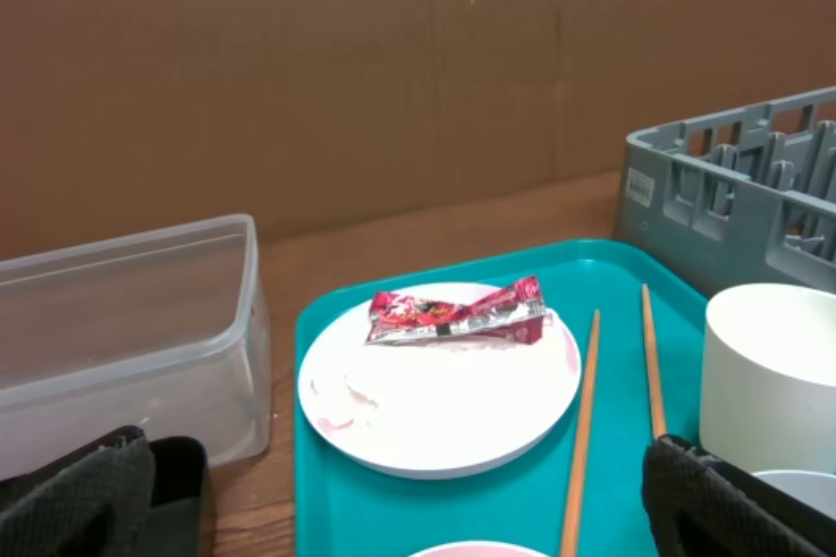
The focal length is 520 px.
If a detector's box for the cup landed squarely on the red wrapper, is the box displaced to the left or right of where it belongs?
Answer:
Left.
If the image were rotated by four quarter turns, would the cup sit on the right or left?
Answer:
Right.
